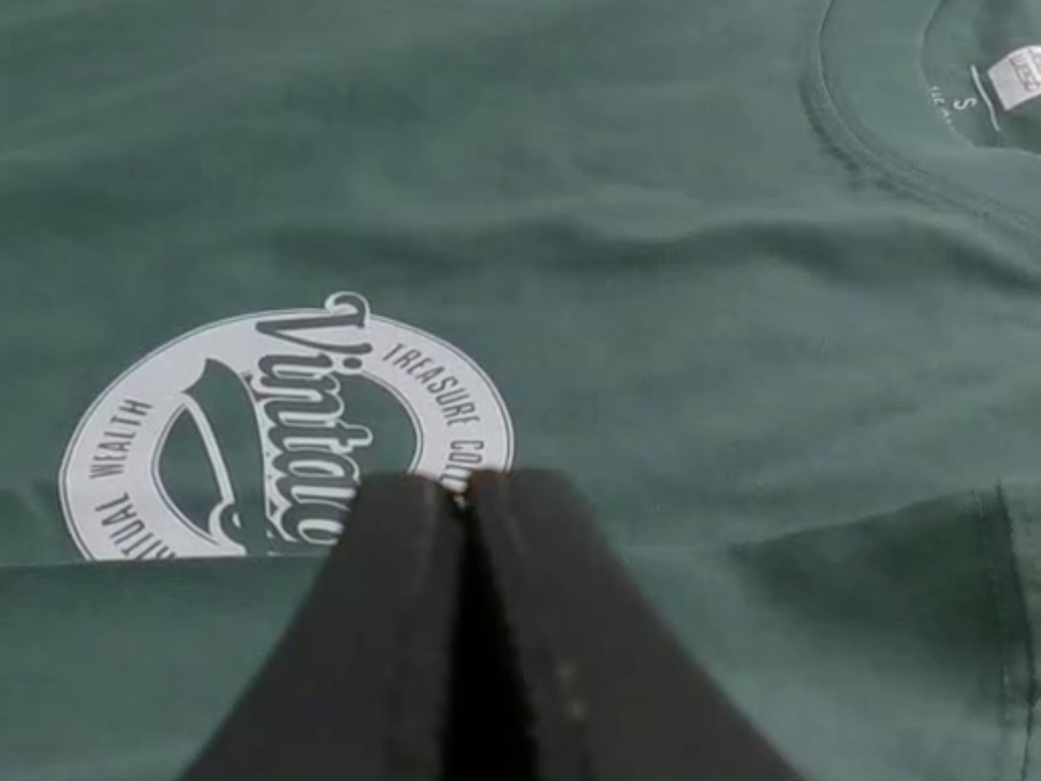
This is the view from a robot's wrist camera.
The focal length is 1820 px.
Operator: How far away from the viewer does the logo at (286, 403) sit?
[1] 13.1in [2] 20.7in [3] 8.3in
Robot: [1]
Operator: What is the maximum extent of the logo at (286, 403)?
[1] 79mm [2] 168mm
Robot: [1]
